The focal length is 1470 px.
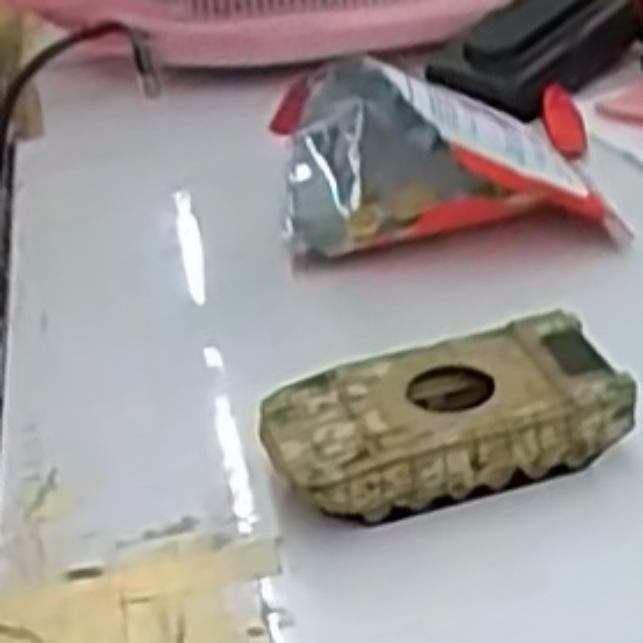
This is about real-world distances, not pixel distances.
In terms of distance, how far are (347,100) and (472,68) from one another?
0.100 metres

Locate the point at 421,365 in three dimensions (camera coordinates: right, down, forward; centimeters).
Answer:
(2.8, 1.2, 41.8)

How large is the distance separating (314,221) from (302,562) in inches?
7.45

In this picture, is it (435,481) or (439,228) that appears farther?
(439,228)

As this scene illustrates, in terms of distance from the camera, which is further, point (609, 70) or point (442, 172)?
point (609, 70)

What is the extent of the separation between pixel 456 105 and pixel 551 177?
0.131 ft

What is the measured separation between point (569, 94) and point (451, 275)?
0.134 meters

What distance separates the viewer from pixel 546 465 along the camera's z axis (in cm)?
39.6

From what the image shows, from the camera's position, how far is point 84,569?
0.388 meters

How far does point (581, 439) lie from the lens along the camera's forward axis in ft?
1.290

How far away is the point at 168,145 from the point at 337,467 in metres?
0.350

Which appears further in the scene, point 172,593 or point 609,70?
point 609,70

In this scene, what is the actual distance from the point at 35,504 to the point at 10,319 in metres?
0.124

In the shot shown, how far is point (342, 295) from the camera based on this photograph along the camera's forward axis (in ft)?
1.739

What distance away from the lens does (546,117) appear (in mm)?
608

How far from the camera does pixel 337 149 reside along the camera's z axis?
548 millimetres

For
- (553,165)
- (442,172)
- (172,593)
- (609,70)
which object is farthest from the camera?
(609,70)

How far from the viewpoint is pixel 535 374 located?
0.406 metres

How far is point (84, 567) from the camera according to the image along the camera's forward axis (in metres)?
0.389

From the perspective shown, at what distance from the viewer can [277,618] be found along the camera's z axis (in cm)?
36.4

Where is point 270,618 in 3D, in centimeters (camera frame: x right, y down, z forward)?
(-1.3, 7.4, 36.4)

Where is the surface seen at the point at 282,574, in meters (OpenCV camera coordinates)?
(-0.010, 0.065, 0.378)

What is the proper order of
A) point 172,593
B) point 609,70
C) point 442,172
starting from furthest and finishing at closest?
1. point 609,70
2. point 442,172
3. point 172,593
